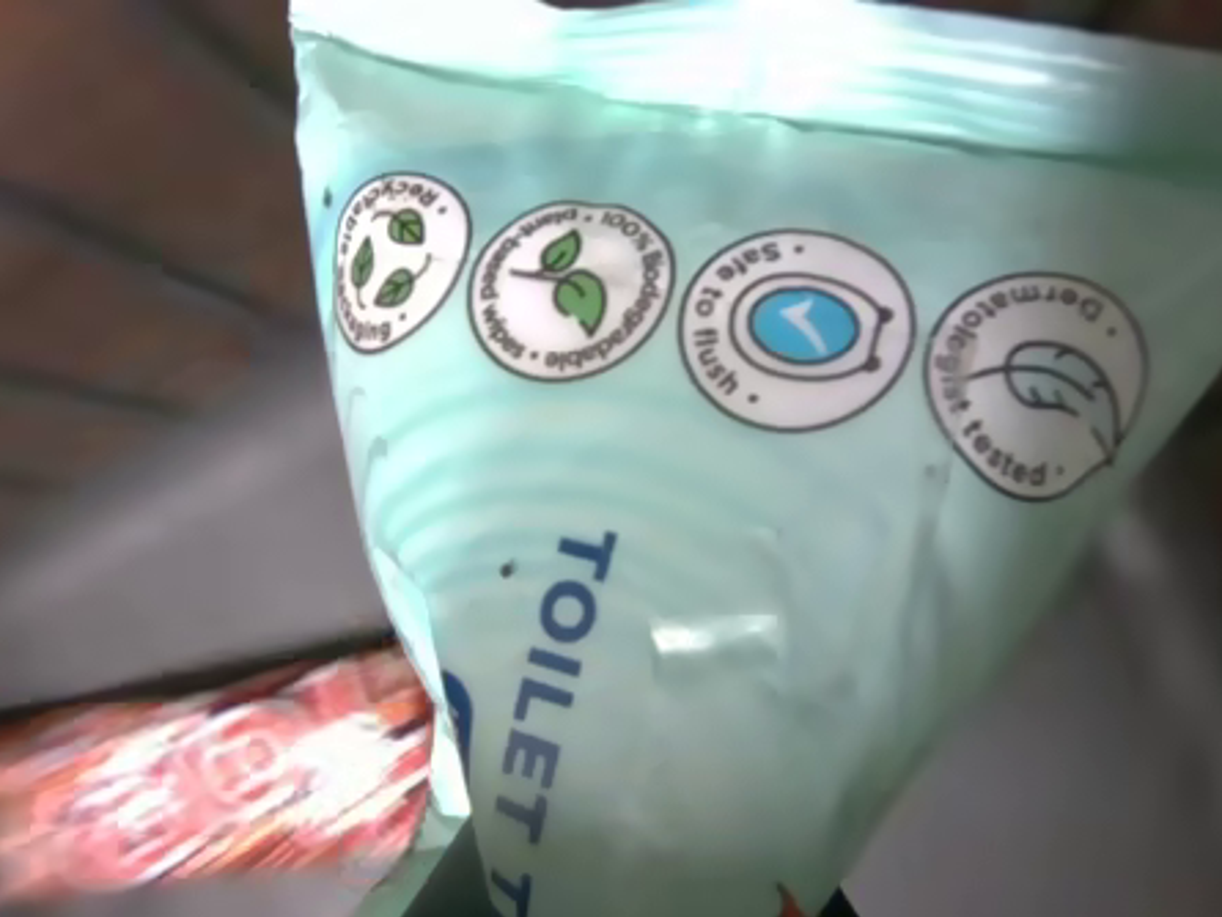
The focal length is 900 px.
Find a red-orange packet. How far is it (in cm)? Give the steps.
Pixel: (102, 797)
Edges: (126, 703), (149, 883)
Size in pixels = √((149 - 126)² + (883 - 703)²) = 181 px
Real size ≈ 3.9 cm
Depth = focal length × real size / size in pixels = 900 × 3.9 / 181 = 19.4 cm
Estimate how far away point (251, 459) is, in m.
0.196
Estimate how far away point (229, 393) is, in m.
0.191
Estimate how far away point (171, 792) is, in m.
0.188
